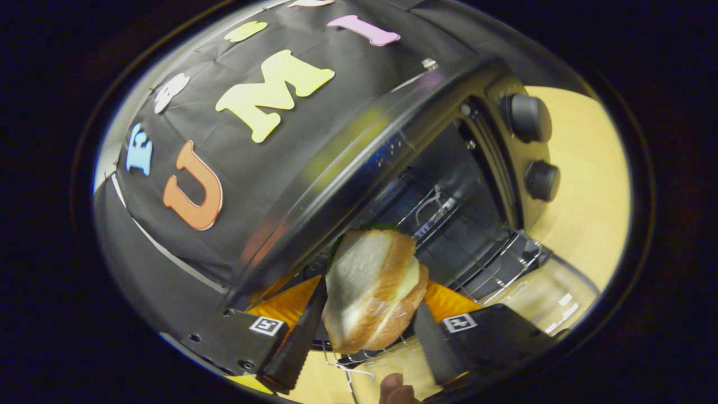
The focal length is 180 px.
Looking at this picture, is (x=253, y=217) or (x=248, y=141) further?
(x=253, y=217)

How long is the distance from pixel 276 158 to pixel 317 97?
234 millimetres

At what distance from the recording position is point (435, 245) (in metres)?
0.25

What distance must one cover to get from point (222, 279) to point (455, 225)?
857mm

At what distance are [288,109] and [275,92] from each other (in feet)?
0.32

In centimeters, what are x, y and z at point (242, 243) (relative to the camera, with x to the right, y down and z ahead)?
(-40.9, 13.2, 51.0)

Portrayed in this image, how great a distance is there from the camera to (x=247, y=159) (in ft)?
1.45

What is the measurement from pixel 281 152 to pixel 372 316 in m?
0.50

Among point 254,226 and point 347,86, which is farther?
point 254,226

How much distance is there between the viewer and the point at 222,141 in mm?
407

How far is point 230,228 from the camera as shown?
487mm

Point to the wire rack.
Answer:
(442, 225)

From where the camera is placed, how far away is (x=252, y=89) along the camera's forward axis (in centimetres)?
37.7

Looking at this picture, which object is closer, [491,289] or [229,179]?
[491,289]

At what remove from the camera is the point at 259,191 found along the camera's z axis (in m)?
0.47

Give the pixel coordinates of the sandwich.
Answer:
[373, 289]

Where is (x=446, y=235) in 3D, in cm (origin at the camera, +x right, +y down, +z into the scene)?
(11.8, 4.3, 24.3)

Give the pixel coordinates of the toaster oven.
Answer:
(448, 185)

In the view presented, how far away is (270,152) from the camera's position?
1.470 feet

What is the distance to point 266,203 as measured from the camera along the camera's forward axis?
19.18 inches
